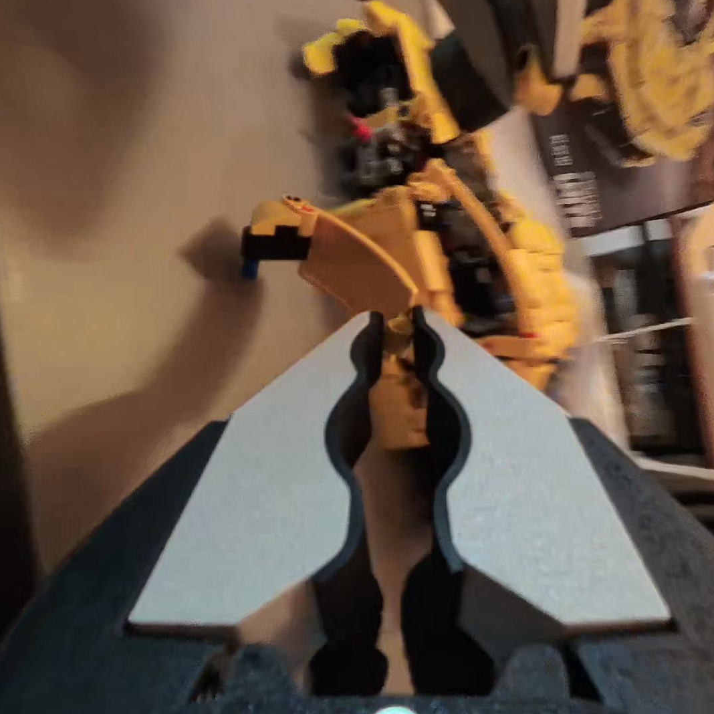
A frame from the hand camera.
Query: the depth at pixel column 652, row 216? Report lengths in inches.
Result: The depth is 19.4 in.
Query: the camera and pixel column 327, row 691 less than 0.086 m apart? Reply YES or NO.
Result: NO
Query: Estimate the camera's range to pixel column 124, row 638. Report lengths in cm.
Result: Somewhere near 6.4 cm.
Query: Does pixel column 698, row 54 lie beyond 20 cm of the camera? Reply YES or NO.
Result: YES
